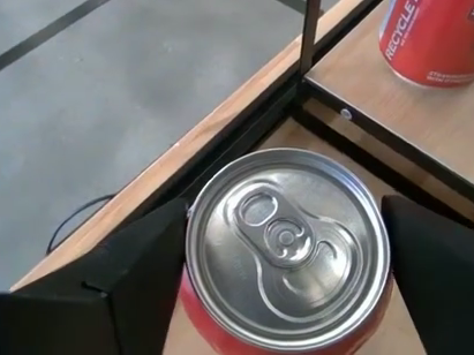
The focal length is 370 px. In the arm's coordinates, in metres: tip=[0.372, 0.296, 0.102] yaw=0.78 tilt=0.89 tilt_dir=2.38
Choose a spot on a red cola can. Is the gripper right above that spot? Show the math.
Red cola can: at (287, 281)
Where the gripper would land: (287, 215)
Error right in the image ≈ -0.001 m
Error up in the image ≈ -0.021 m
Image right, in the arm's axes = (cos(yaw), sin(yaw)) = (cos(0.78), sin(0.78)) = (0.711, 0.703)
Image up, in the arm's axes = (-sin(yaw), cos(yaw)) = (-0.703, 0.711)
Move = error right · image right + error up · image up = -0.001 · (0.711, 0.703) + (-0.021) · (-0.703, 0.711) = (0.014, -0.016) m
Target = tip + move = (0.372, 0.296) + (0.014, -0.016) = (0.386, 0.280) m
Distance to move = √(0.014² + (-0.016)²) = 0.021 m
Lined up (within 0.02 m)? 0.021 ≥ 0.02, so no
